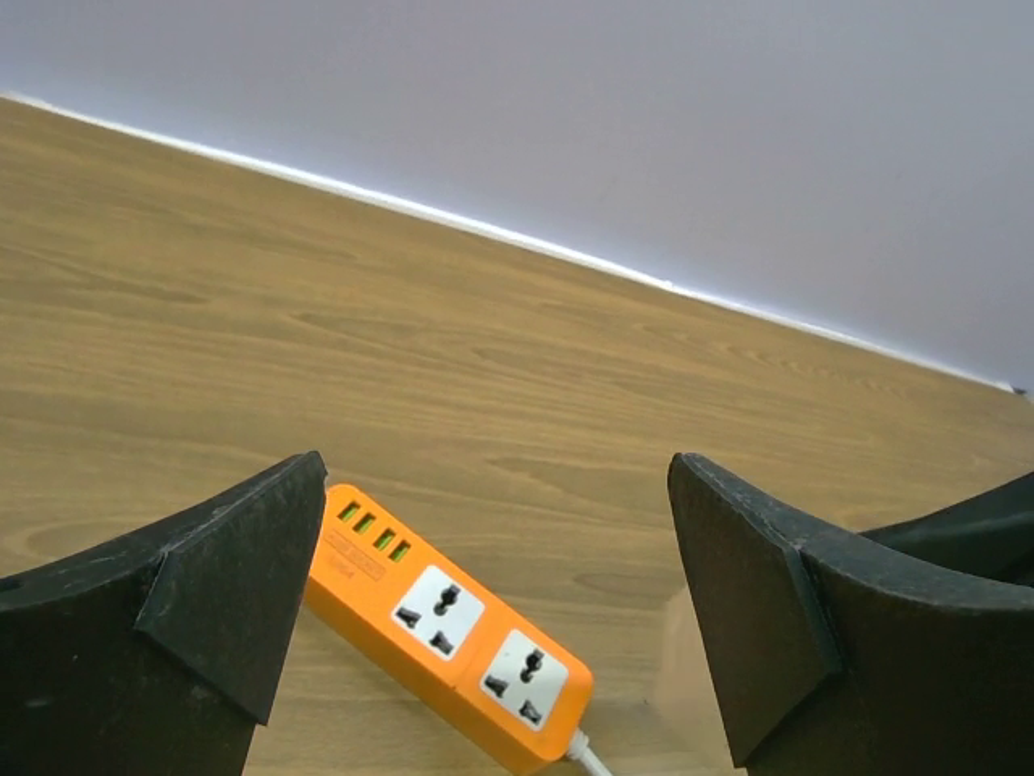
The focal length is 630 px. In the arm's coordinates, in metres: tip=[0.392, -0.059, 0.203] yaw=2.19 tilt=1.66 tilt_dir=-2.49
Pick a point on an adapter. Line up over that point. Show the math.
Adapter: pixel (414, 613)
Where the gripper would land: (345, 719)
Error right in the image: about 0.018 m
Error up in the image: about 0.037 m
Image right, in the arm's axes = (cos(yaw), sin(yaw)) = (cos(2.19), sin(2.19)) = (-0.580, 0.814)
Image up, in the arm's axes = (-sin(yaw), cos(yaw)) = (-0.814, -0.580)
Move = error right * image right + error up * image up = 0.018 * (-0.580, 0.814) + 0.037 * (-0.814, -0.580) = (-0.041, -0.007) m
New position = tip + move = (0.392, -0.059) + (-0.041, -0.007) = (0.351, -0.066) m
Distance to move = sqrt((-0.041)^2 + (-0.007)^2) = 0.042 m
Already lined up (within 0.02 m)? 0.042 >= 0.02, so no
